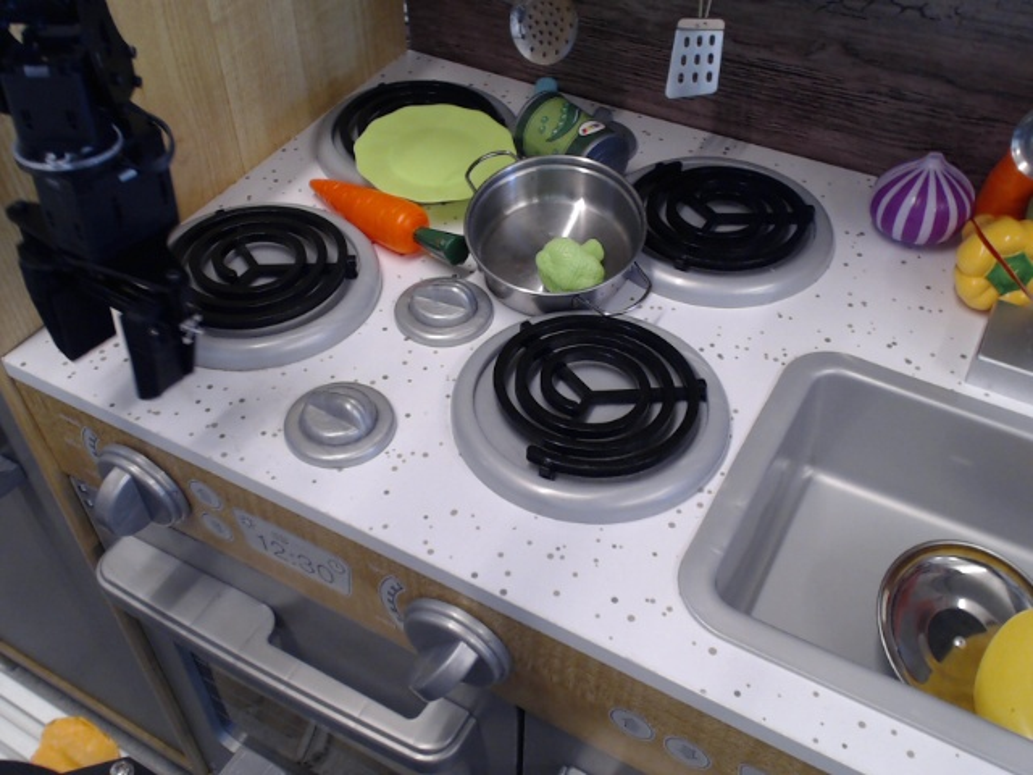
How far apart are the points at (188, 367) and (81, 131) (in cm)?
11.3
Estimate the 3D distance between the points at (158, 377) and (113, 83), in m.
0.12
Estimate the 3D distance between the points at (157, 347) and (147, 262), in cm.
3.5
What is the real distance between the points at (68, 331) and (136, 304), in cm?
6.7
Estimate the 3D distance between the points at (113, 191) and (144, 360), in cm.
6.9
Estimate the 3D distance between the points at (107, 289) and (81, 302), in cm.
4.0
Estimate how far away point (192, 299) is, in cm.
41.0
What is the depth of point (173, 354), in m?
0.43
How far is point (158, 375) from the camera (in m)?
0.41
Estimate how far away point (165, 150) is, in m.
0.40
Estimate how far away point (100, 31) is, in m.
0.35
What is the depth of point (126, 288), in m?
0.41
